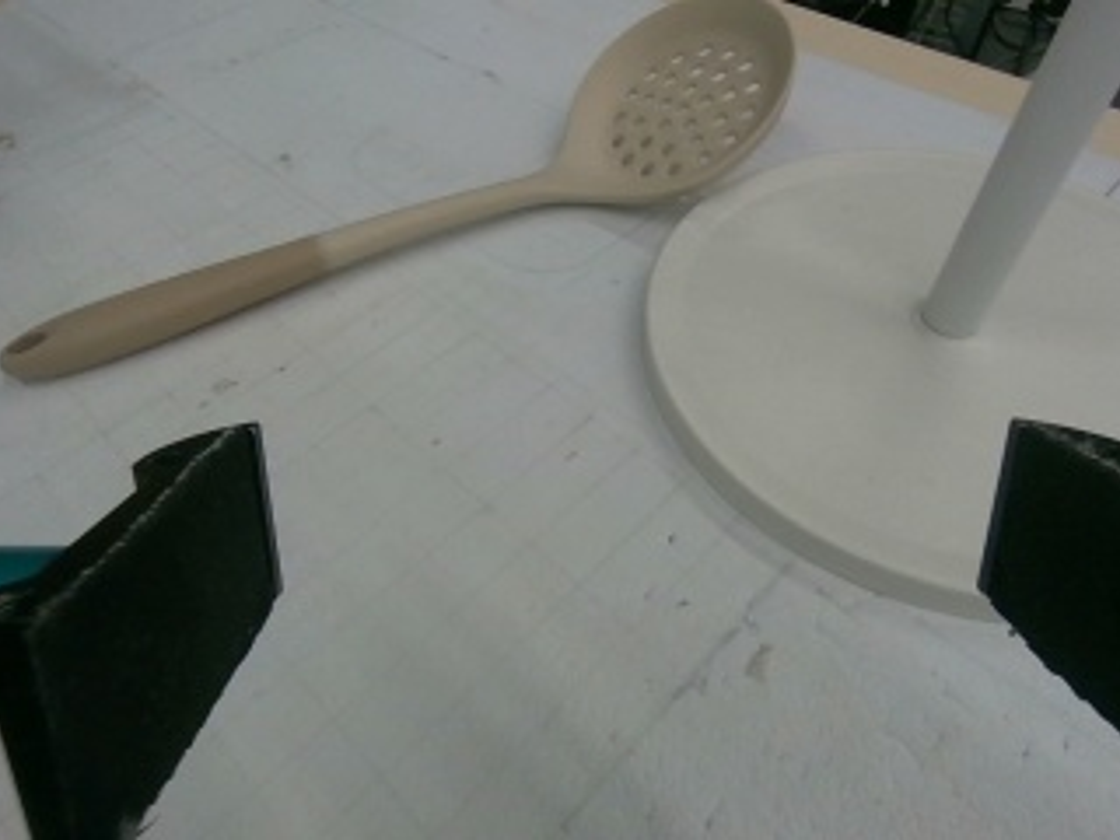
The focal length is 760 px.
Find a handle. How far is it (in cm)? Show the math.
Pixel: (134, 320)
Edges: (1, 365), (556, 180)
Apparent size = √((556 − 1)² + (365 − 180)²) = 585 px
Actual size ≈ 22.1 cm
Depth = focal length × actual size ÷ apparent size = 760 × 22.1 ÷ 585 = 28.7 cm
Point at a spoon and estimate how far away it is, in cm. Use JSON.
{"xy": [684, 96], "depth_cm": 32.8}
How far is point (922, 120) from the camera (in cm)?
35.4
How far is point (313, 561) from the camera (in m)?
0.225
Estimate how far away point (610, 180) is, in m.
0.325
